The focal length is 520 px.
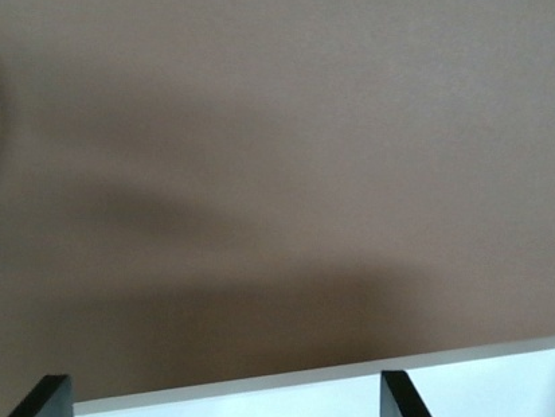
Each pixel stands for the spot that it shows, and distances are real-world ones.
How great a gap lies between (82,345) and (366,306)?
21.6 centimetres

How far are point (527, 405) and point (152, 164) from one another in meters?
0.26

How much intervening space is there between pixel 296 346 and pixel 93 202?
18.4 cm

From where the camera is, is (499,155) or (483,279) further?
(483,279)

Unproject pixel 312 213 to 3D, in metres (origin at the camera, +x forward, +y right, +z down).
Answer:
(0.370, 0.024, 0.003)

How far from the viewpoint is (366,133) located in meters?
0.35

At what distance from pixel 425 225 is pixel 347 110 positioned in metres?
0.10

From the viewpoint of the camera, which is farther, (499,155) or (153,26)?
(499,155)

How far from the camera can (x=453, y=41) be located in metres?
0.34

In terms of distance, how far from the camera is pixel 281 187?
365 mm

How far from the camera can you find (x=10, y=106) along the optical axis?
1.129 ft

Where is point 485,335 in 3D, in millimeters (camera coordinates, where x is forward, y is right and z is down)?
(399, 157, 95)

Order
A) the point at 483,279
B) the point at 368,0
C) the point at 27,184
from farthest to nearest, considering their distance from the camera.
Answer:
1. the point at 483,279
2. the point at 27,184
3. the point at 368,0

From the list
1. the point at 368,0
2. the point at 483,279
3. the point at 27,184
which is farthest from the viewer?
the point at 483,279

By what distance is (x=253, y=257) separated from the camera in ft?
1.24

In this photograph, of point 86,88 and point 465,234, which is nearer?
point 86,88

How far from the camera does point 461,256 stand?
382 mm

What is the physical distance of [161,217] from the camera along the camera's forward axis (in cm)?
36.8

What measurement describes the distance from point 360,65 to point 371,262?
0.14 metres

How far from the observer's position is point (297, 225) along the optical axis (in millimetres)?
373

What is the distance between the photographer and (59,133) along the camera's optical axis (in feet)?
1.15

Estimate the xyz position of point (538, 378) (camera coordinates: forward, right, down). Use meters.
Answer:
(0.249, 0.122, 0.079)

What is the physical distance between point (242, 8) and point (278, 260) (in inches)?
6.88
